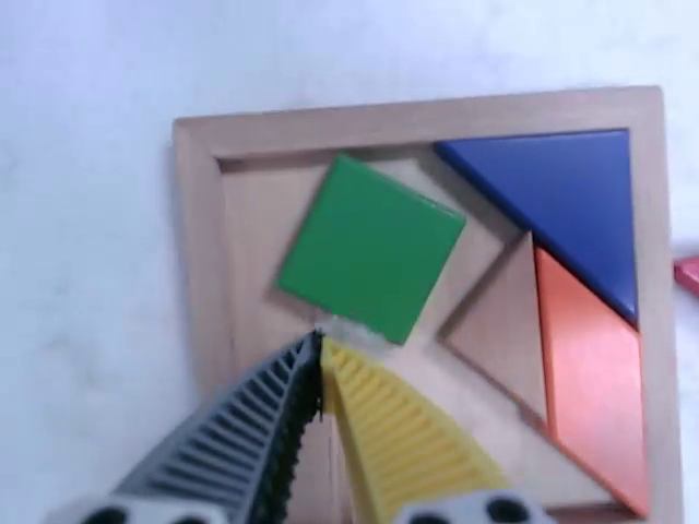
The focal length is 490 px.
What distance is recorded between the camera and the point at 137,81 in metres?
0.126

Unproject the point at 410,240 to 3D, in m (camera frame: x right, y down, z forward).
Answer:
(0.015, -0.006, 0.122)

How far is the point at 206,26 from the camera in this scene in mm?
126

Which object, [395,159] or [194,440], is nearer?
[194,440]

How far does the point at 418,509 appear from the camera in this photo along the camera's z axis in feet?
0.236

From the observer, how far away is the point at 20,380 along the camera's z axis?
0.128m

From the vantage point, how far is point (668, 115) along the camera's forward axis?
13.1cm

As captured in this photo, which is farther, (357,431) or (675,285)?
(675,285)

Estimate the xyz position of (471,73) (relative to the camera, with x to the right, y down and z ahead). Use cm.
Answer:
(3.2, -4.9, 12.9)

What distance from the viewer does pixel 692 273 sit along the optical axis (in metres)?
0.127

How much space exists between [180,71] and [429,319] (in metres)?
0.090

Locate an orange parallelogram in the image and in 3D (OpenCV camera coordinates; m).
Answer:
(590, 382), at (0.061, 0.030, 0.125)

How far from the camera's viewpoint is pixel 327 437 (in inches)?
5.07

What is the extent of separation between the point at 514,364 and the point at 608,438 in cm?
3.1

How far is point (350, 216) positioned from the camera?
121 mm

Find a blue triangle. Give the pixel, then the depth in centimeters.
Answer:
(563, 201), 12.2 centimeters

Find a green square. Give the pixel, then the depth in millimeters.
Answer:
(371, 257), 122 millimeters

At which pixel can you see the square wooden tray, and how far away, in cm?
(198, 241), 12.4 cm

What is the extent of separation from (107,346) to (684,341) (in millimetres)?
154

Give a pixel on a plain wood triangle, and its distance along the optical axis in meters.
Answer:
[505,333], 0.125 meters

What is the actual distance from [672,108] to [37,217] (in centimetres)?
16.8
